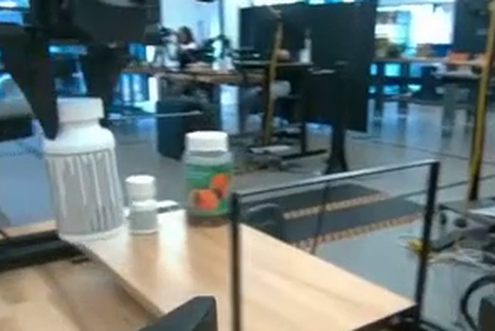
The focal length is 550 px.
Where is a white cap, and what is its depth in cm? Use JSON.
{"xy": [203, 141], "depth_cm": 68.2}
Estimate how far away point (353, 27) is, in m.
3.99
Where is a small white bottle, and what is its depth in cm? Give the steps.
Position in the image: (141, 189)
Edges: (140, 174), (145, 231)
Size in the image = sqrt((145 - 140)^2 + (231 - 174)^2) = 57 px
True size ≈ 7.0 cm
Distance = focal length * true size / size in the image = 550 * 7.0 / 57 = 67.5 cm
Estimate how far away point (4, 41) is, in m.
0.42
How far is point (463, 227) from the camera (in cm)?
299.9
